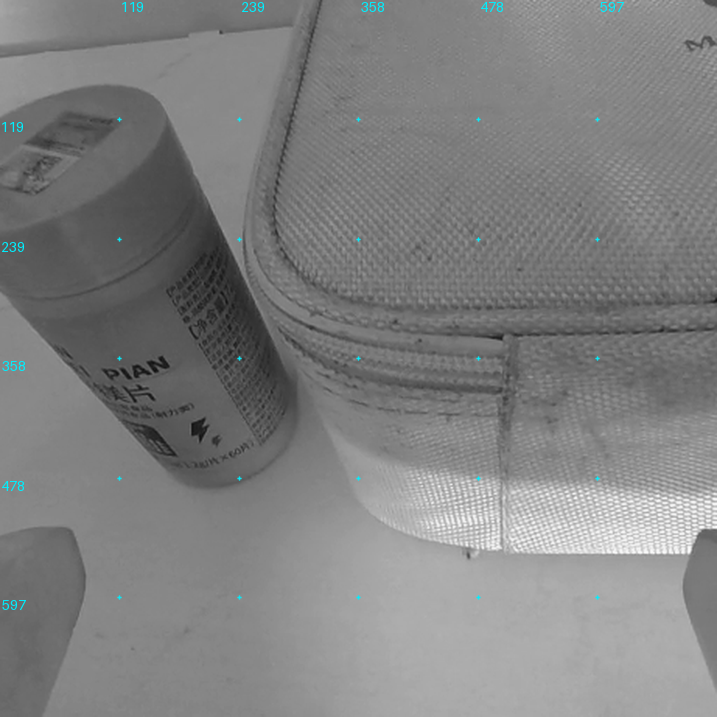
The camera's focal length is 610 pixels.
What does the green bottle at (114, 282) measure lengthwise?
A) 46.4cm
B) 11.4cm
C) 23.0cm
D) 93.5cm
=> B
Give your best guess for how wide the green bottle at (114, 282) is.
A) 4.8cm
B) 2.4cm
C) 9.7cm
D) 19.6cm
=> A
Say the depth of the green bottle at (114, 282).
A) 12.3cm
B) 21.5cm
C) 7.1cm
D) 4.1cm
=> A
